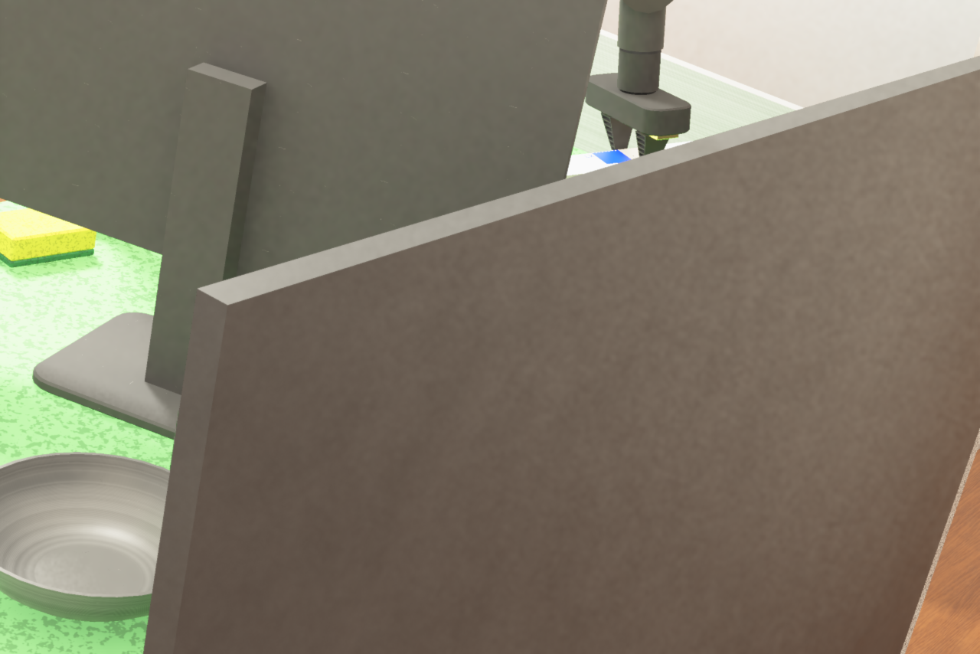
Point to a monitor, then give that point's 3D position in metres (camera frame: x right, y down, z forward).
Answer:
(268, 141), at (-0.172, -0.144, 1.427)

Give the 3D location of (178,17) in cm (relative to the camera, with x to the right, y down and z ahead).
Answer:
(-24.0, -23.8, 141.9)

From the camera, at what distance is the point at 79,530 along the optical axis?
4.267ft

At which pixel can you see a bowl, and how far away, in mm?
[81,534], 1299 mm

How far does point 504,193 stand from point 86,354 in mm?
401

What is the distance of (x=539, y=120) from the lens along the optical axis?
134.3 cm

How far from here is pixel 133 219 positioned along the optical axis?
58.83 inches

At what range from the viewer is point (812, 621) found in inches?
72.88

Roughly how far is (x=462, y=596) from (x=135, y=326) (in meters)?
0.53

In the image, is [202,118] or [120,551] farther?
[202,118]

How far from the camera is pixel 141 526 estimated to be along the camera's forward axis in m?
1.31

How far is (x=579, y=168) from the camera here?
1.78 m

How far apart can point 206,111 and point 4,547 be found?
367 mm

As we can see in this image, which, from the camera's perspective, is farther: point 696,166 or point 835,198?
point 835,198

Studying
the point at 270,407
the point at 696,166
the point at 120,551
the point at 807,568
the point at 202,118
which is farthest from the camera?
the point at 807,568

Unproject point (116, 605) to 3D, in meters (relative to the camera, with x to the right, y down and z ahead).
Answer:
(-0.237, 0.176, 1.169)

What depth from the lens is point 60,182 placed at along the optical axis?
4.945 ft

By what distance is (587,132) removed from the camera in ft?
7.54

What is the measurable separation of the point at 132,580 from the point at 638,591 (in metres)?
0.40
